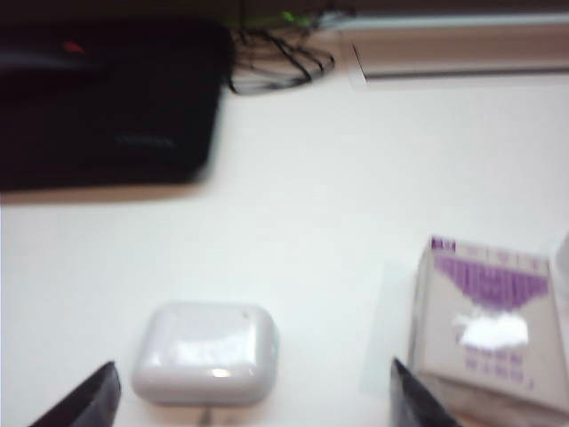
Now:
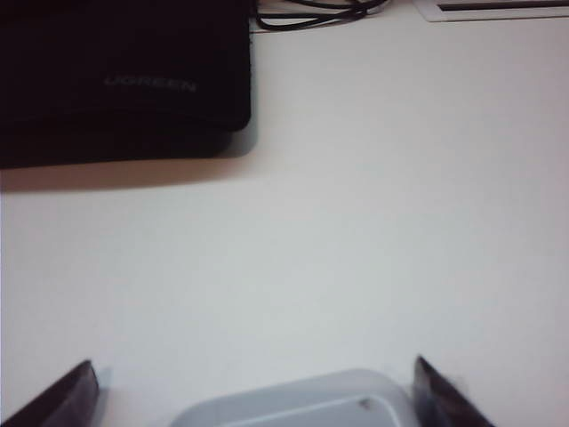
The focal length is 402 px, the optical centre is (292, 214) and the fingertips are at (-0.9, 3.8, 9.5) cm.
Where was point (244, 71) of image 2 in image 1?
[206, 130]
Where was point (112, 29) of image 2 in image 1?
[118, 99]
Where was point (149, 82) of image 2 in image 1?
[141, 139]
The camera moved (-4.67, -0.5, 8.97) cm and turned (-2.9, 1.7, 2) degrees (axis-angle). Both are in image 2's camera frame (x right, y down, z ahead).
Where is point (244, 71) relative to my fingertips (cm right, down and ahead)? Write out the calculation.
Match in image 1: (206, 130)
Lens distortion: small
With the camera's turn undone = (206, 130) rotated by (2.9, -1.7, -2) degrees = (189, 111)
Parallax in x = 189 − 244 = -55 px
Pixels from centre = 189 − 292 = -103 px
Depth = (focal length × move right − pixels from centre × move ahead) ÷ parallax = (402 × (-4.67) − (-103) × 8.97) ÷ (-55) = (-1877.34 − (-923.91)) ÷ (-55) = -953.43 ÷ (-55) = 17.3 cm
Right of the camera = (x − centre x) × depth ÷ focal length = (244 − 292) × 17.3 ÷ 402 = -2.1 cm
Down from the camera = (y − centre y) × depth ÷ focal length = (71 − 214) × 17.3 ÷ 402 = -6.2 cm
Offset = (right, down, depth) − fingertips = (-2.1, -6.2, 17.3) − (-0.9, 3.8, 9.5) = (-1.2, -10.0, 7.8) cm
Would closing now pinch that exact spot? no
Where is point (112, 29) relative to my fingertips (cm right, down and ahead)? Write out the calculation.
Match in image 1: (118, 99)
Lens distortion: small
With the camera's turn undone = (118, 99) rotated by (2.9, -1.7, -2) degrees = (96, 81)
Parallax in y = 81 − 29 = 52 px
Pixels from centre = 81 − 214 = -133 px
Depth = (focal length × move down − pixels from centre × move ahead) ÷ parallax = (402 × (-0.5) − (-133) × 8.97) ÷ 52 = (-201 − (-1193.01)) ÷ 52 = 992.01 ÷ 52 = 19.1 cm
Right of the camera = (x − centre x) × depth ÷ focal length = (112 − 292) × 19.1 ÷ 402 = -8.6 cm
Down from the camera = (y − centre y) × depth ÷ focal length = (29 − 214) × 19.1 ÷ 402 = -8.8 cm
Offset = (right, down, depth) − fingertips = (-8.6, -8.8, 19.1) − (-0.9, 3.8, 9.5) = (-7.7, -12.6, 9.6) cm
Would closing now pinch that exact spot? no
